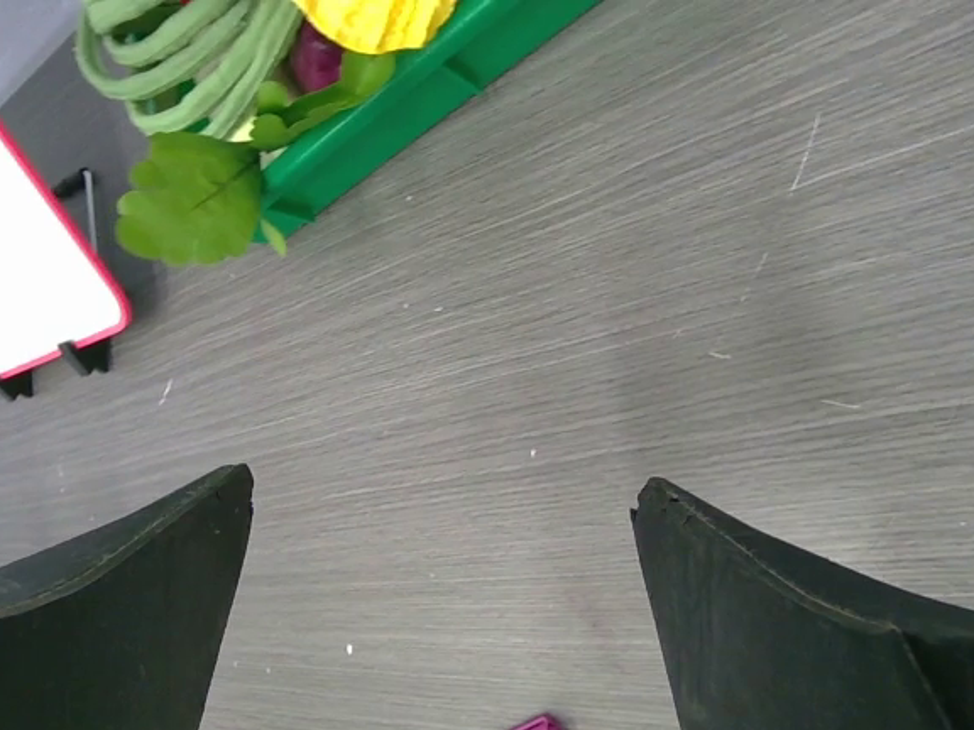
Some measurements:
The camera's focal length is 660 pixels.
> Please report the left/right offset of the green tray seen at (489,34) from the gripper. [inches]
0.7 inches to the right.
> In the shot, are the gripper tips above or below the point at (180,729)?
Above.
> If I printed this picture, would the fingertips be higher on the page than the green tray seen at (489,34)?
No.
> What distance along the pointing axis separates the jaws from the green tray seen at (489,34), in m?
0.222 meters.
